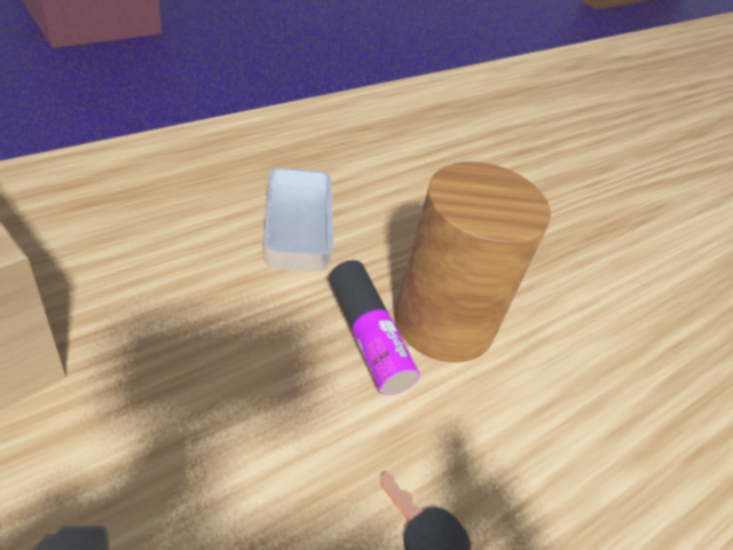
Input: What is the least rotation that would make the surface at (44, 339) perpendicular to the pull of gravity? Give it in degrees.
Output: ~90 deg
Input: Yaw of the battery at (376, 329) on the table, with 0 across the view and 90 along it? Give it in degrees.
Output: ~68 deg
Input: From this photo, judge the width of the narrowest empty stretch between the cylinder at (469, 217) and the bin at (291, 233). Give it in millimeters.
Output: ~39 mm
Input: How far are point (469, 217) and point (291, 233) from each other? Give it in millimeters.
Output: ~117 mm
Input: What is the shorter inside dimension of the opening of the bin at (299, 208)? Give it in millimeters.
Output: ~30 mm
